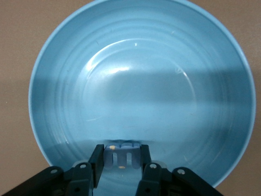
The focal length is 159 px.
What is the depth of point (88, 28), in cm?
14.2
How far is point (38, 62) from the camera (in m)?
0.14
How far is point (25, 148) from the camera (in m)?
0.19
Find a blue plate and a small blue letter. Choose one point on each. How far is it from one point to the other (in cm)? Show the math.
Blue plate: pixel (134, 77), depth ≈ 15.6 cm
Small blue letter: pixel (120, 157), depth ≈ 15.3 cm
Offset across the image ≈ 7.8 cm
Depth offset = 15.6 − 15.3 = 0.3 cm
Total distance = √(offset across the image² + depth offset²) = √(7.8² + 0.3²) = 7.8 cm
